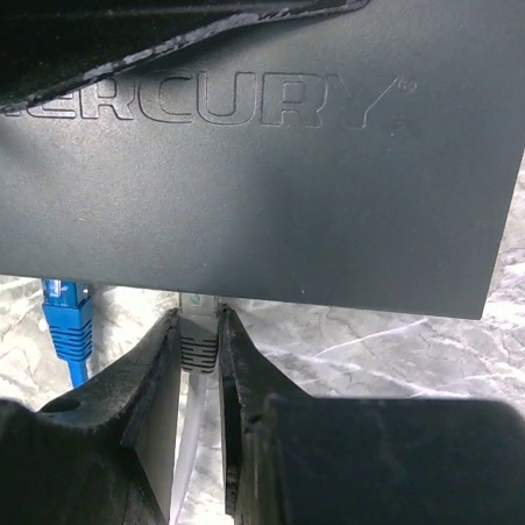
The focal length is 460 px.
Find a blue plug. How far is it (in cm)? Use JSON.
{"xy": [68, 313], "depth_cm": 14.4}
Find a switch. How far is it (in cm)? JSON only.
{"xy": [207, 182], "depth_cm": 11.2}
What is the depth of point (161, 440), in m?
0.093
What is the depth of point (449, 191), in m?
0.104
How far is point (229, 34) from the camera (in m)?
0.099
